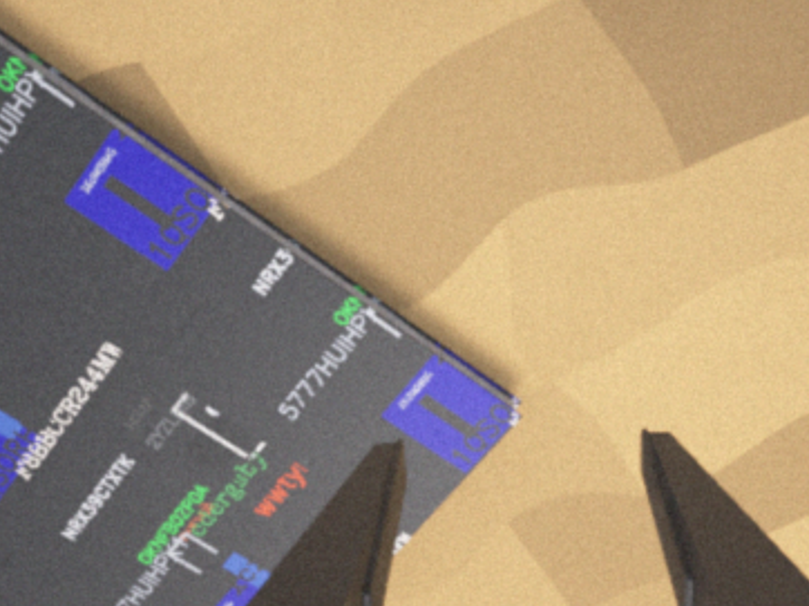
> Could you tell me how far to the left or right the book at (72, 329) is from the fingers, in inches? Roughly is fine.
left 5 inches
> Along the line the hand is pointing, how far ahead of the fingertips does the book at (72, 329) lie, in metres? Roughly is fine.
0.09 metres
